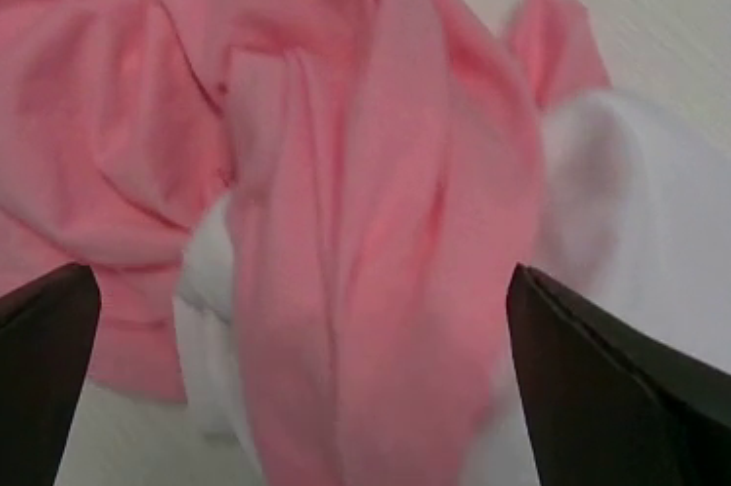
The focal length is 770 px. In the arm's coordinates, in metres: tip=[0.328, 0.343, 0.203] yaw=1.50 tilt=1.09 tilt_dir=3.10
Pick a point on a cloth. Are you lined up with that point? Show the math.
Cloth: pixel (274, 59)
Where the gripper would land if lowered straight down: (325, 306)
Offset right in the picture ~ -0.022 m
Offset up in the picture ~ 0.089 m
Picture right, in the arm's axes = (cos(yaw), sin(yaw)) = (cos(1.50), sin(1.50)) = (0.071, 0.997)
Picture up, in the arm's axes = (-sin(yaw), cos(yaw)) = (-0.997, 0.071)
Move = offset right * picture right + offset up * picture up = -0.022 * (0.071, 0.997) + 0.089 * (-0.997, 0.071) = (-0.090, -0.016) m
Target = tip + move = (0.328, 0.343) + (-0.090, -0.016) = (0.238, 0.327) m
Distance to move = sqrt((-0.090)**2 + (-0.016)**2) = 0.091 m
Lined up (within 0.02 m)? 0.091 >= 0.02, so no
